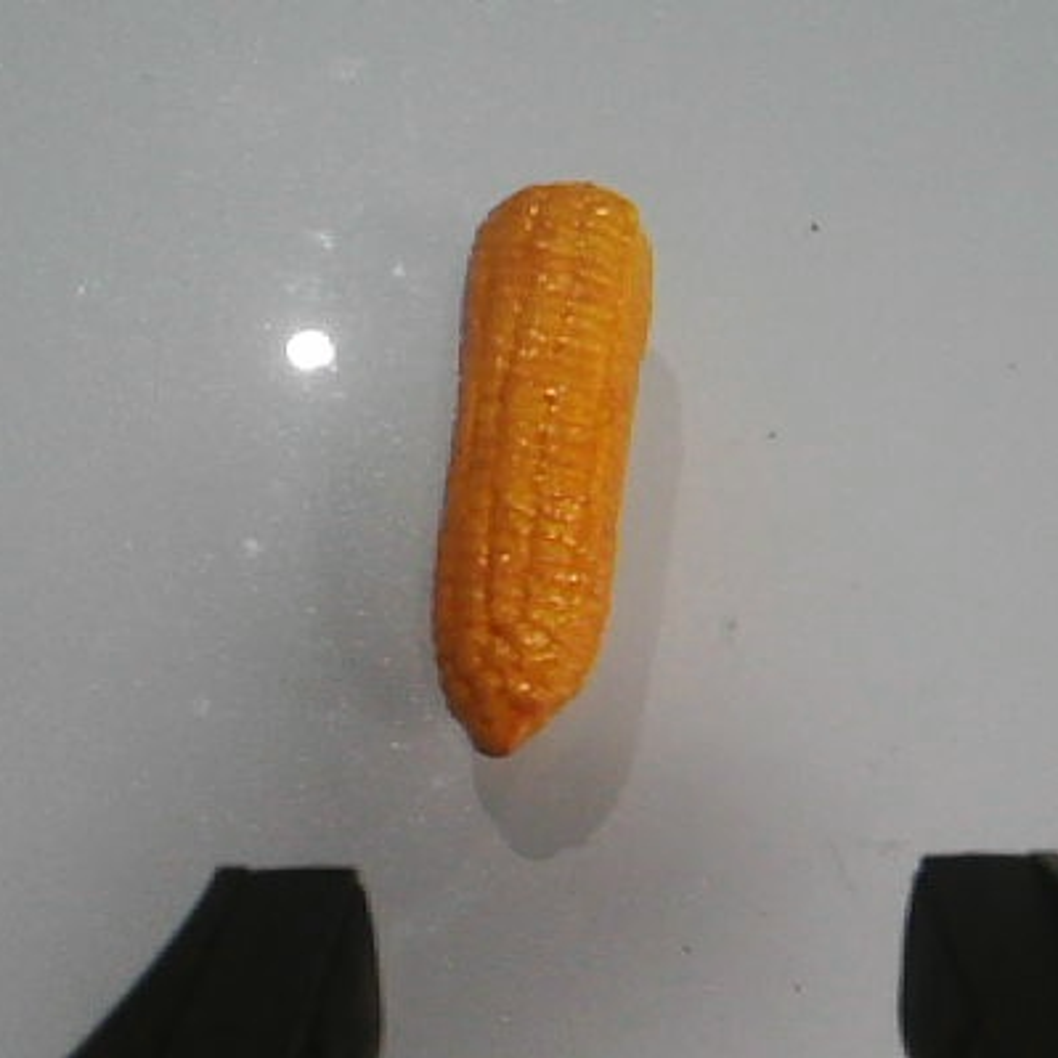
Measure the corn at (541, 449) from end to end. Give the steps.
True span ≈ 13.2 cm
Edge pixels: (510, 751), (570, 184)
Span in the image = √((570 - 510)² + (751 - 184)²) = 570 px
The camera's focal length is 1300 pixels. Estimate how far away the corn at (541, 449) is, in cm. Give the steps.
Distance from the camera = focal length × true span / span in the image = 1300 × 13.2 / 570 = 30.1 cm
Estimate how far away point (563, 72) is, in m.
0.368
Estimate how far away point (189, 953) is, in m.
0.096
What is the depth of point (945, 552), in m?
0.320
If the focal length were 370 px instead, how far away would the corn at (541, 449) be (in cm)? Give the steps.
Distance from the camera = focal length × true span / span in the image = 370 × 13.2 / 570 = 8.6 cm
